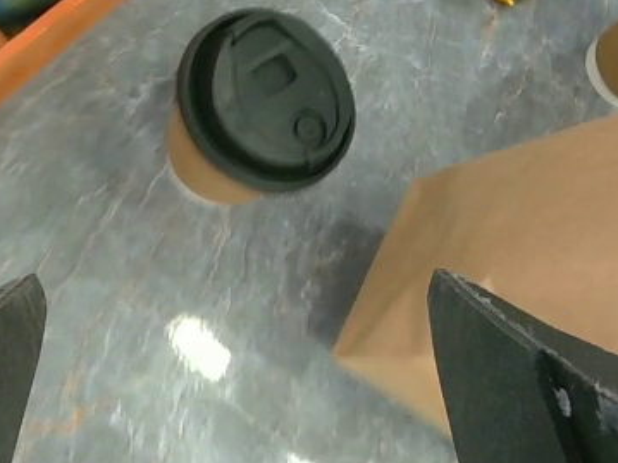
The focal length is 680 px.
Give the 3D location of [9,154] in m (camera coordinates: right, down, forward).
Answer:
(-0.162, -0.042, 0.350)

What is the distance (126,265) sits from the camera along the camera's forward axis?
1.196ft

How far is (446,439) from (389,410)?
4.2cm

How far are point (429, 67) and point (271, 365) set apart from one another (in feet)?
0.776

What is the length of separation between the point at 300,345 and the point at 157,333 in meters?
0.085

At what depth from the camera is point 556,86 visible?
525 mm

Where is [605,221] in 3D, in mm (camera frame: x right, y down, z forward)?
(108, -4, 258)

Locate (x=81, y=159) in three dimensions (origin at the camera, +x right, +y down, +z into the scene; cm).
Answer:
(-12.7, -4.0, 36.6)

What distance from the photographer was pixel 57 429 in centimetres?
33.4

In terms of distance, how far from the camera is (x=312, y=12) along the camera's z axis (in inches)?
17.67

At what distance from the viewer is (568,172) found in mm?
289

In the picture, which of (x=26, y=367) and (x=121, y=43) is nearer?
(x=26, y=367)

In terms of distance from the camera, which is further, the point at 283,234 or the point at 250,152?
the point at 283,234

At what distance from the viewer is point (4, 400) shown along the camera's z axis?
121 mm

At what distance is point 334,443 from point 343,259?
0.108m

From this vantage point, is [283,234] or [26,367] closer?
[26,367]

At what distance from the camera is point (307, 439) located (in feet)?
1.272

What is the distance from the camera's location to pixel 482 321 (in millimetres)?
120

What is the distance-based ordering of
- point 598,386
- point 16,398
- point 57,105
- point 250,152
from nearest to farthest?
point 598,386 → point 16,398 → point 250,152 → point 57,105

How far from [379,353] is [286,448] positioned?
0.294ft

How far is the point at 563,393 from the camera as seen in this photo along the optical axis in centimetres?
9.2

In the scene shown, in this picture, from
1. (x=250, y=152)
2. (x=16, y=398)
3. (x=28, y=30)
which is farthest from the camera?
(x=28, y=30)

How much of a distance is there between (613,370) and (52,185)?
0.320 m
